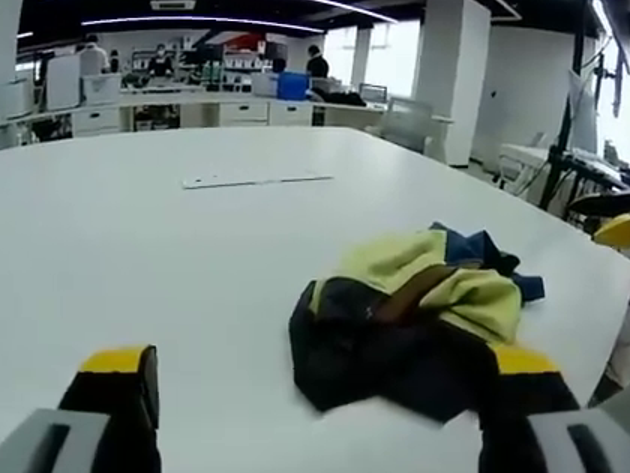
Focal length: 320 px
Operator: distance camera pixel 204,434
I need it in inches.
Robot: 6.3
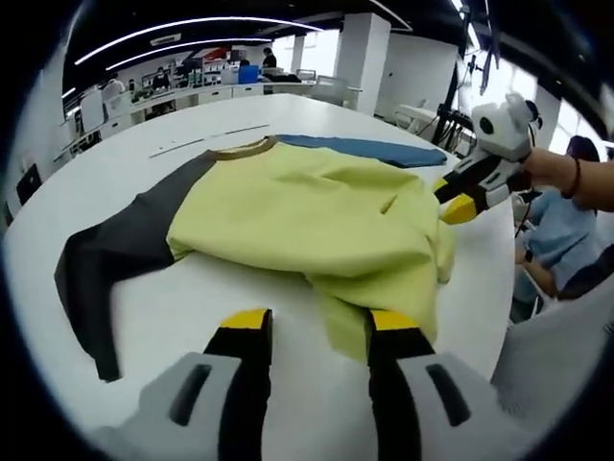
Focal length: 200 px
Operator: distance camera pixel 464,210
I need it in inches.
Robot: 6.9
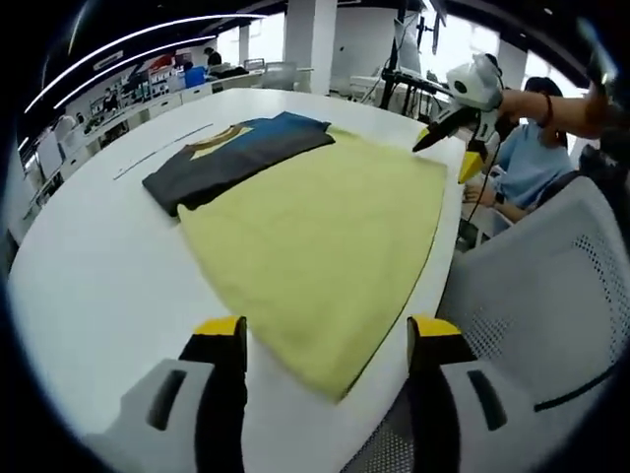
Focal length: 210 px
Operator: distance camera pixel 448,272
I need it in inches.
Robot: 6.8
